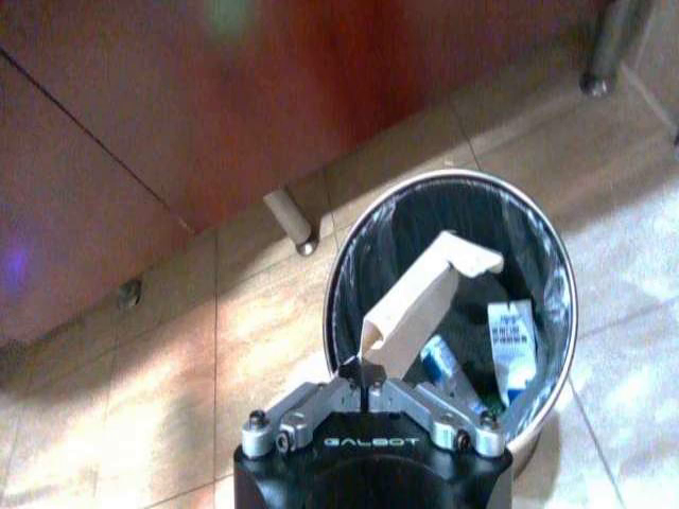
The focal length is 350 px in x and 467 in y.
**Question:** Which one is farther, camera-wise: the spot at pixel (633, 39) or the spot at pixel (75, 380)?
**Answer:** spot at pixel (75, 380)

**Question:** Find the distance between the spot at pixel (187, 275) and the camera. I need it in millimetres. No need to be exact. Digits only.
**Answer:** 848

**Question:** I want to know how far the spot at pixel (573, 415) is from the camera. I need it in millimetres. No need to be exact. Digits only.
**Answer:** 495

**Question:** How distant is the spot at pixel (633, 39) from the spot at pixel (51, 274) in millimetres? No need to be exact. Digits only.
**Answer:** 1060

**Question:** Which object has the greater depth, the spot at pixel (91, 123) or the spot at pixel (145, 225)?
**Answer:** spot at pixel (145, 225)

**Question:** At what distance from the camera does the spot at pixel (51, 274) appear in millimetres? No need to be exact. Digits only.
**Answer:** 593

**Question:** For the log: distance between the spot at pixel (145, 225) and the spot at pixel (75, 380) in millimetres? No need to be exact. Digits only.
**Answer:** 539

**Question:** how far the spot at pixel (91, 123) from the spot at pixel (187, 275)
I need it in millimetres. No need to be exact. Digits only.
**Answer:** 451

